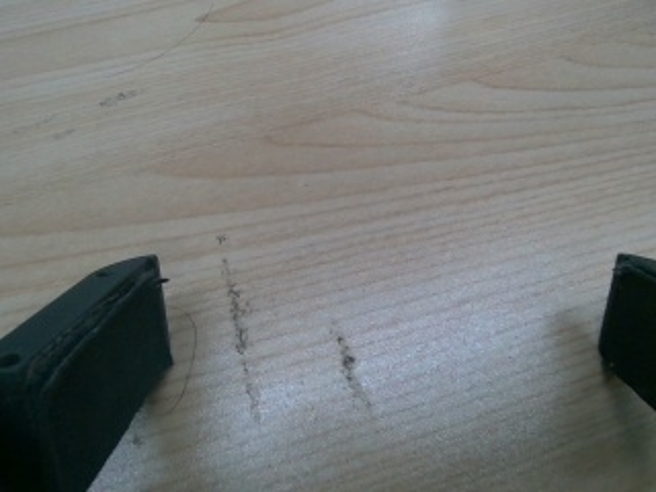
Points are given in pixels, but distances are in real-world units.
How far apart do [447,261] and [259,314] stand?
4.7 centimetres

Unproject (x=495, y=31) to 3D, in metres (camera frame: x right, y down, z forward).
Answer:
(0.054, -0.069, 0.141)

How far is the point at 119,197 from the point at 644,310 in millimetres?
119

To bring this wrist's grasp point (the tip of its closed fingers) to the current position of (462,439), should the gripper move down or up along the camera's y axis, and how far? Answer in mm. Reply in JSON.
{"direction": "down", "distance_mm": 32}

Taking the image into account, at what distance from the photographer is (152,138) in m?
0.126

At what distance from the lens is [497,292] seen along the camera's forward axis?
0.338 feet

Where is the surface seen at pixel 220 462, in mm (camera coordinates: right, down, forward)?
(-22, 44, 90)

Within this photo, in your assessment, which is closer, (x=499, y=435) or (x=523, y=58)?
(x=499, y=435)

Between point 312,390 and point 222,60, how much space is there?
102 mm

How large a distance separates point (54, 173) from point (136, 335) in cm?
7.2

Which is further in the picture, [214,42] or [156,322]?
[214,42]

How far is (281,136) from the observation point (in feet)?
0.410

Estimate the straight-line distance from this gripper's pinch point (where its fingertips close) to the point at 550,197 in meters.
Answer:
0.050

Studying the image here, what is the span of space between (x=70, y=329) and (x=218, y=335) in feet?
0.136

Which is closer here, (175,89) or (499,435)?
(499,435)

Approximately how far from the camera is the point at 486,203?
0.373ft

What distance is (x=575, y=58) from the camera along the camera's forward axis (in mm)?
135

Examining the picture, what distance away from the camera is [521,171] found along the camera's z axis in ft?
0.385

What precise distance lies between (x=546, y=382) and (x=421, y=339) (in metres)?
0.028

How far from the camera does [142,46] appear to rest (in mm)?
141

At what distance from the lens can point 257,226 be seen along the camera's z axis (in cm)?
11.3

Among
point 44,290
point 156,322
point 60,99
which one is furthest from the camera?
point 60,99

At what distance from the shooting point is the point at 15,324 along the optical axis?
103 millimetres

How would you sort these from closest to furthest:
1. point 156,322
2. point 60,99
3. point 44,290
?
1. point 156,322
2. point 44,290
3. point 60,99

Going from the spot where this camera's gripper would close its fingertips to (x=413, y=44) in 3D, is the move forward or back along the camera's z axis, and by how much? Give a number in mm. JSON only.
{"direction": "forward", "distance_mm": 26}

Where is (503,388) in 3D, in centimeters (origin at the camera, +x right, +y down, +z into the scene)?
(3.7, 3.0, 9.4)

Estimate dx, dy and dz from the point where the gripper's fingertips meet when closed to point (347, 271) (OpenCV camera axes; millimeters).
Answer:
(-7, -1, -7)
